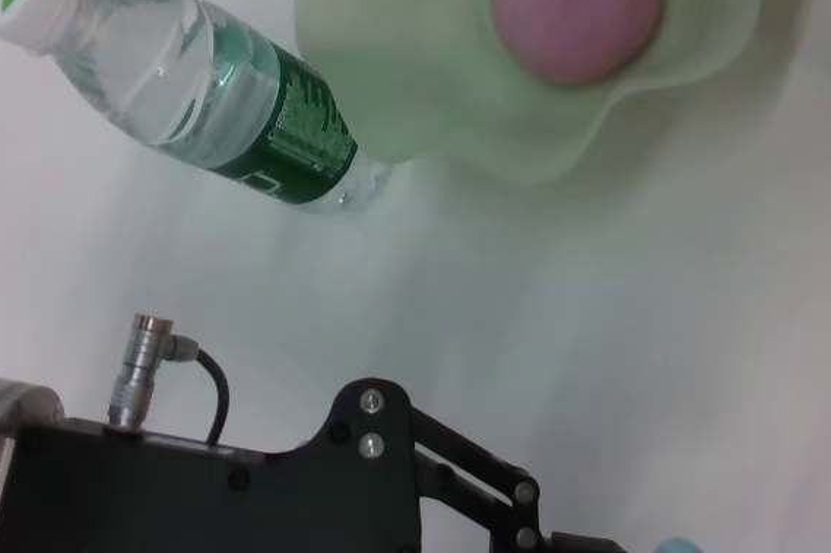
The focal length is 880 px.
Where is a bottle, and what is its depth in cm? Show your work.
Position in the image: (164, 63)
Edges: (156, 149), (219, 9)
Apparent span = sqrt((219 - 156)^2 + (149 - 9)^2) = 154 px
True span ≈ 5.7 cm
Depth = focal length * true span / apparent span = 880 * 5.7 / 154 = 32.6 cm
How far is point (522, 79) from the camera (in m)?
0.371
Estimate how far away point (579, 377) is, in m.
0.333
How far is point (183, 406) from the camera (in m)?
0.432
